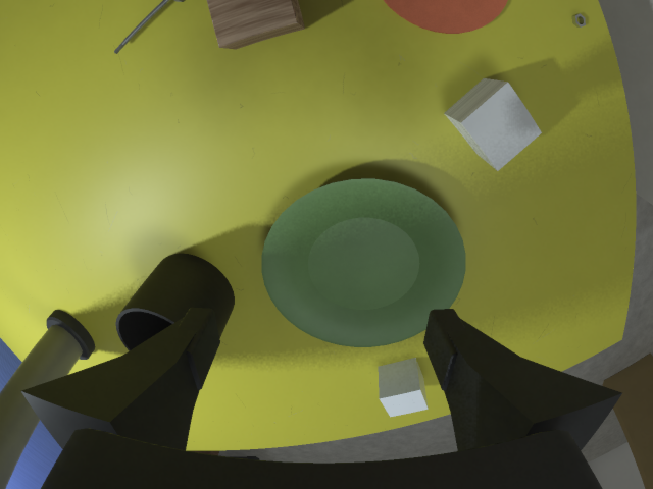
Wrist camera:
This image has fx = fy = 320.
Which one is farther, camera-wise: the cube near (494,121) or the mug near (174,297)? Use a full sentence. Measured from the camera, the farther of the cube near (494,121) and the mug near (174,297) is the mug.
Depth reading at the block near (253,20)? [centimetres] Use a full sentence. Relative to the camera, the block near (253,20) sits at a depth of 15.2 centimeters.
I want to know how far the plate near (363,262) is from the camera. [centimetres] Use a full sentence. The distance between the lens and the plate near (363,262) is 26.2 centimeters.
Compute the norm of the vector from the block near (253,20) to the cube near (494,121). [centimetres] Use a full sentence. The segment joining the block near (253,20) and the cube near (494,121) has a length of 15.2 centimeters.
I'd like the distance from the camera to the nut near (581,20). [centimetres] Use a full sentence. In camera coordinates, the nut near (581,20) has a depth of 14.3 centimeters.
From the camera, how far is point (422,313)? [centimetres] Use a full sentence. The distance between the lens and point (422,313) is 27.3 centimeters.
